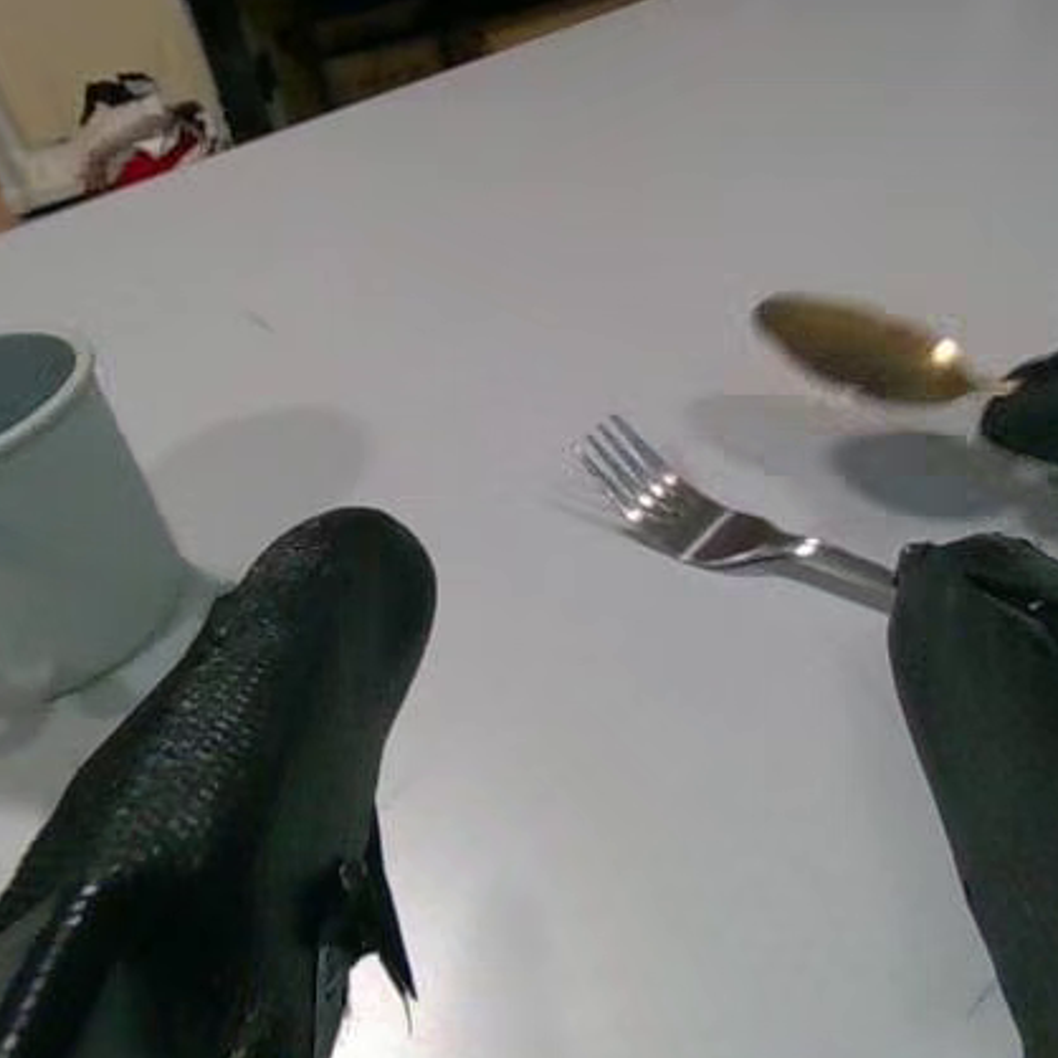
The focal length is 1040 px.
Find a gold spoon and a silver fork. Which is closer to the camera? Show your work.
Gold spoon: pixel (856, 348), depth ≈ 27.5 cm
Silver fork: pixel (672, 515), depth ≈ 30.7 cm
Depths: 27.5 < 30.7
Answer: gold spoon
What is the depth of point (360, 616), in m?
0.084
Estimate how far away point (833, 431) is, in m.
0.330
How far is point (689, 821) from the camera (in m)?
0.226
